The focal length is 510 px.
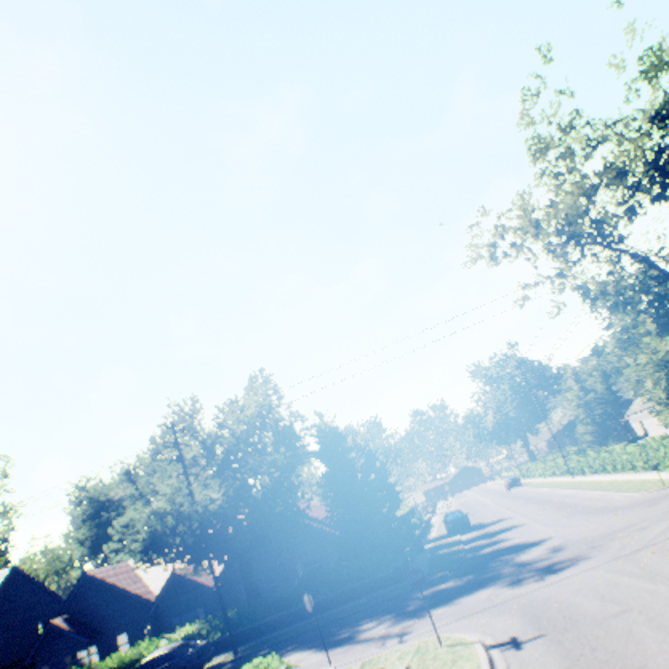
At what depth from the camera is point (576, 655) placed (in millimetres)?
9170

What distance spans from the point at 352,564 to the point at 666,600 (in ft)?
65.3

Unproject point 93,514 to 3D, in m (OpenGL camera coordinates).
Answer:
(-36.58, -28.05, -79.94)

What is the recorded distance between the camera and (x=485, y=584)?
58.4 feet

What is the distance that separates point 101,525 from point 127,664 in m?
53.4

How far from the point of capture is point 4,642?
1707 inches

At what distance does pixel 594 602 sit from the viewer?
1153 centimetres

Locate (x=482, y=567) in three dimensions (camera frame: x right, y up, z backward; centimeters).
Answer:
(649, -1020, -2128)

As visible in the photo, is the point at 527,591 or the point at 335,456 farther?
the point at 335,456

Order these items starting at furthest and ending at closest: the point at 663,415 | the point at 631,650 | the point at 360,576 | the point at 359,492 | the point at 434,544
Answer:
1. the point at 434,544
2. the point at 359,492
3. the point at 360,576
4. the point at 663,415
5. the point at 631,650

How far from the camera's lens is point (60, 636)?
125ft

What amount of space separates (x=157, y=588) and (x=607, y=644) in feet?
127

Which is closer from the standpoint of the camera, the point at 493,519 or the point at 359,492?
the point at 359,492

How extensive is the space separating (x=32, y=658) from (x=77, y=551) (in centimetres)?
4013

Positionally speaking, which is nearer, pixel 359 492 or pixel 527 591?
pixel 527 591

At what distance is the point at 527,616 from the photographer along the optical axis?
40.9 feet

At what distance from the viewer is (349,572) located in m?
27.4

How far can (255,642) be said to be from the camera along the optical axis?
25.5m

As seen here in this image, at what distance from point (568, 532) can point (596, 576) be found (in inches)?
339

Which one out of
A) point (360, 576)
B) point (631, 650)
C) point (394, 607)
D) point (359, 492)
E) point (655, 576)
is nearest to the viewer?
point (631, 650)

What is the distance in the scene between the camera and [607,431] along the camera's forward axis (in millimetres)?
74597

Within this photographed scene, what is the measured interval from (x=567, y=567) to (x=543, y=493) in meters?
30.1

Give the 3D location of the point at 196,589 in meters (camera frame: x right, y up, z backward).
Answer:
(-9.87, -18.65, -36.86)
